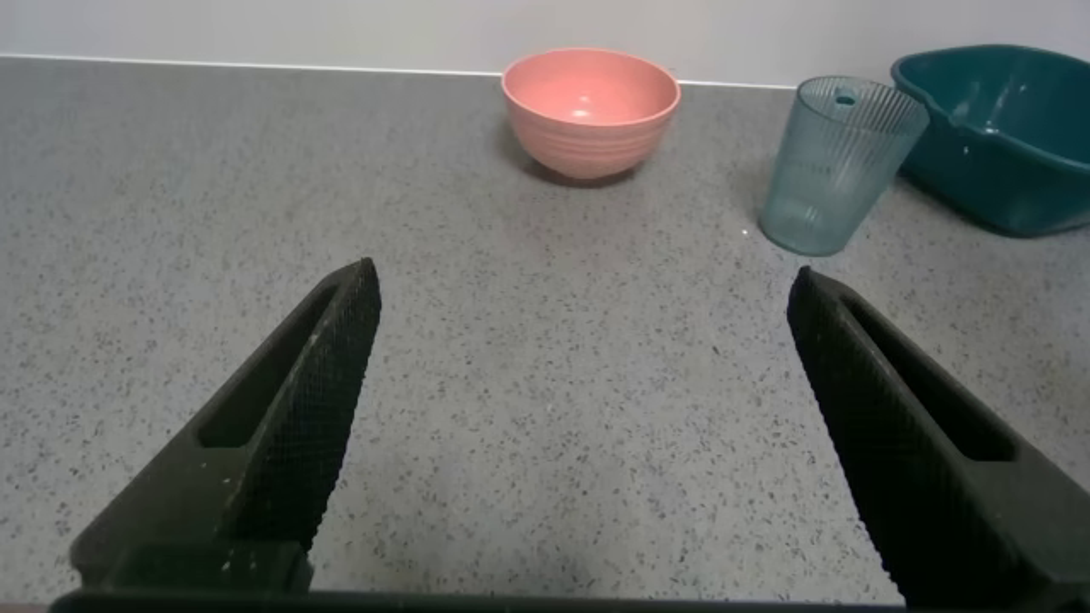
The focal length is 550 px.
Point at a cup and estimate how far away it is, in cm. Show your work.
Position in the image: (837, 162)
Opposite edges: (816, 256), (871, 80)
Apparent size = sqrt((871 - 816)^2 + (256 - 80)^2) = 184 px
Actual size: about 13.1 cm
Distance from the camera = focal length * actual size / apparent size = 550 * 13.1 / 184 = 39.2 cm
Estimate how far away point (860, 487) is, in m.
0.092
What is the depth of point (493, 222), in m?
0.437
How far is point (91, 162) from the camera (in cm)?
47.8
